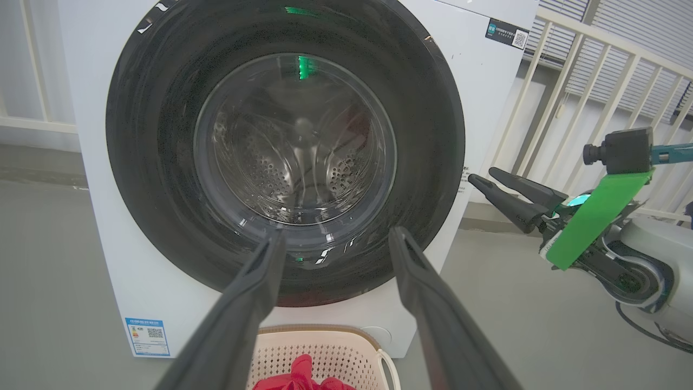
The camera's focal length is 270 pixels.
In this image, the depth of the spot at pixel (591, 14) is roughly 129 centimetres.
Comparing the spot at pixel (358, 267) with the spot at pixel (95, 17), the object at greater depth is the spot at pixel (358, 267).
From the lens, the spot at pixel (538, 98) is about 139 centimetres away.
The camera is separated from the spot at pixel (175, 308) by 46 centimetres.
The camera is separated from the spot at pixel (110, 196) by 36 centimetres.
